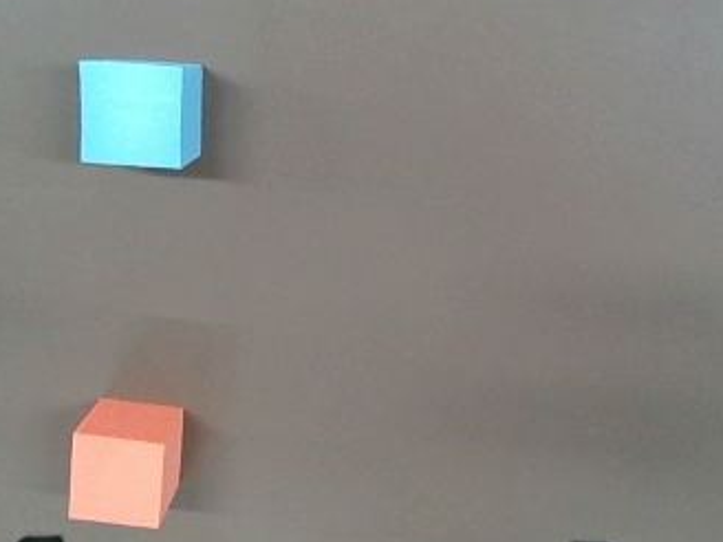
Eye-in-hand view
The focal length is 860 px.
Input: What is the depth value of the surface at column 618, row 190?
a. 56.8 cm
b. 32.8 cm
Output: a
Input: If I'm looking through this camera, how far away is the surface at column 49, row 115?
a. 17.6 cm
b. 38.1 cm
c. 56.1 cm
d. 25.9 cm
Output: c
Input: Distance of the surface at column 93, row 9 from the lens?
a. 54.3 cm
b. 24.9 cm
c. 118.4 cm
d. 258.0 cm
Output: a
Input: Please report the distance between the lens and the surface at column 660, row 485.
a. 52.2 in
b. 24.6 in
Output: b
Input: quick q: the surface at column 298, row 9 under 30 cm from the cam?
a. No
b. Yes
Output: a
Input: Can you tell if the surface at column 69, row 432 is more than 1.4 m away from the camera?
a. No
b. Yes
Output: a
